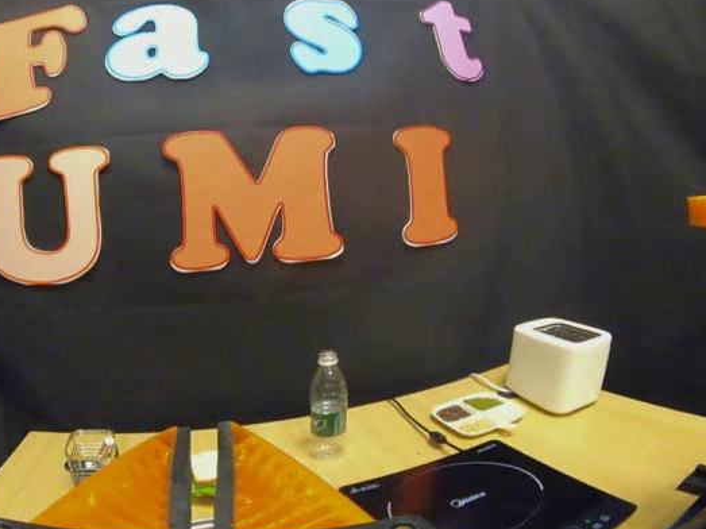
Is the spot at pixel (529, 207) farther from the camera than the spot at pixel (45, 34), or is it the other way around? the spot at pixel (529, 207)
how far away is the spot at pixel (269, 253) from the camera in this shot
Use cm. about 82.8 centimeters
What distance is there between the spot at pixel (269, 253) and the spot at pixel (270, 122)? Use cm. about 29.5 centimeters
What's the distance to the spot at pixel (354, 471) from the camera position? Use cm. about 60.2 centimeters
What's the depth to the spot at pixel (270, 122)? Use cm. about 79.7 centimeters
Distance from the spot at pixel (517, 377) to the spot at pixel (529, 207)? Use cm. about 44.0 centimeters
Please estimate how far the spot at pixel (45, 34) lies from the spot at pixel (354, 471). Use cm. about 111.1 centimeters
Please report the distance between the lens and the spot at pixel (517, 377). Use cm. about 81.9 centimeters
